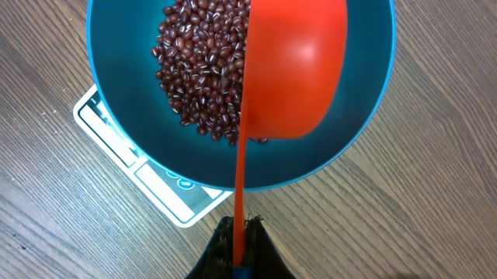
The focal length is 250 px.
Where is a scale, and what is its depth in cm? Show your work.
Position in the image: (185, 201)
Opposite edges: (75, 107), (208, 211)
Size in the image = √((208 - 75)² + (211 - 107)²) = 169 px
Real size ≈ 15.2 cm
Distance = focal length × real size / size in the image = 250 × 15.2 / 169 = 22.5 cm
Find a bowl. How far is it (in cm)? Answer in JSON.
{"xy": [194, 157], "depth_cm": 16.5}
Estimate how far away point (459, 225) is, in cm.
25.5
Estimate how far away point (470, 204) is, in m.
0.253
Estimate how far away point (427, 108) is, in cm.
24.2
